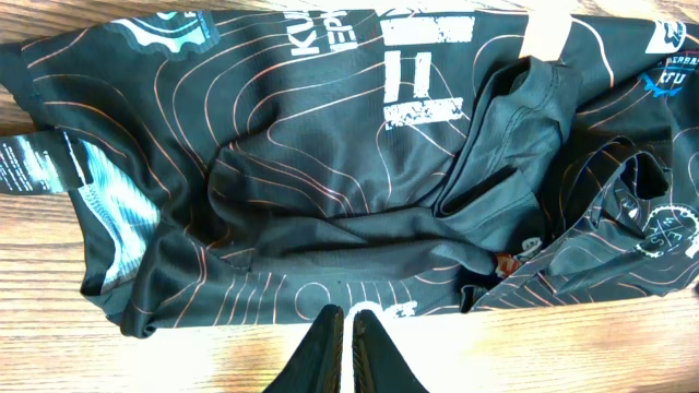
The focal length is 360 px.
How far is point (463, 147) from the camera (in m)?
0.199
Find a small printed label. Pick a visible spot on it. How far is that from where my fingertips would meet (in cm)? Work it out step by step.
Where the fingertips would meet: at (347, 323), depth ≈ 9.5 cm
Small printed label: at (42, 169), depth ≈ 16.0 cm
Ahead = object depth - fingertip depth = 16.0 - 9.5 = 6.5 cm
Right of the fingertips ≈ -14.0 cm
Down from the fingertips ≈ -4.6 cm
Straight-line distance = √(ahead² + right² + down²) = √(6.5² + (-14.0)² + (-4.6)²) = 16.1 cm
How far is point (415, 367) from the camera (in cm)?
30.1
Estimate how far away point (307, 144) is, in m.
0.174
